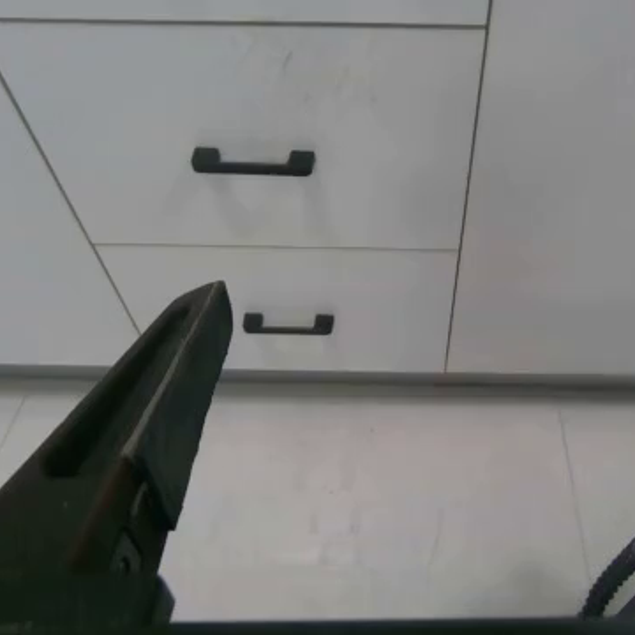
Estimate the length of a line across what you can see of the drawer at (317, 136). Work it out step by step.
True size ~ 37.1 cm
Opposite edges: (34, 133), (472, 138)
Size in the image = sqrt((472 - 34)**2 + (138 - 133)**2) = 438 px
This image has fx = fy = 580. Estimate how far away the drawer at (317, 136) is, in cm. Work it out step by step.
Distance = focal length * true size / size in the image = 580 * 37.1 / 438 = 49.1 cm
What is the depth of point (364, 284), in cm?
62.8
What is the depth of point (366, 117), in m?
0.472
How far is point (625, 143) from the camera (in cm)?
48.7
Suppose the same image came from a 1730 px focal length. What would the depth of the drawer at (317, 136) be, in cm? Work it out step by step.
Distance = focal length * true size / size in the image = 1730 * 37.1 / 438 = 146.5 cm
